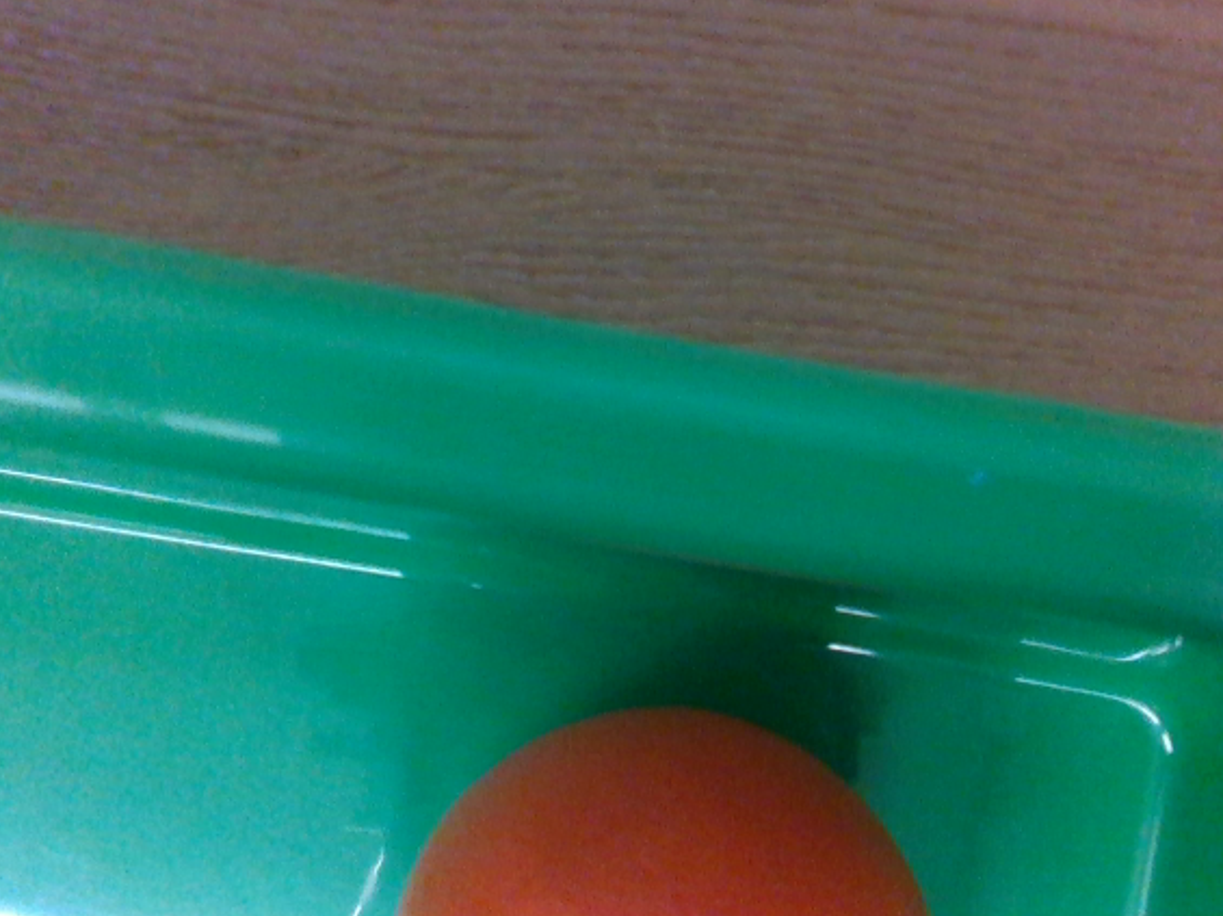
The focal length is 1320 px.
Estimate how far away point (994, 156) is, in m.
0.208
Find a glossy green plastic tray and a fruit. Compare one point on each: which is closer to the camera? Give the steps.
Glossy green plastic tray: pixel (611, 436), depth ≈ 7.9 cm
Fruit: pixel (659, 869), depth ≈ 15.0 cm
Compare the depths: 7.9 < 15.0
Closer to the camera: glossy green plastic tray
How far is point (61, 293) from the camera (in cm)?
7.7
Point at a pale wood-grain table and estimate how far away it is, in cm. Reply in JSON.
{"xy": [676, 146], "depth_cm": 20.6}
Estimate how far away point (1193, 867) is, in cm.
20.4
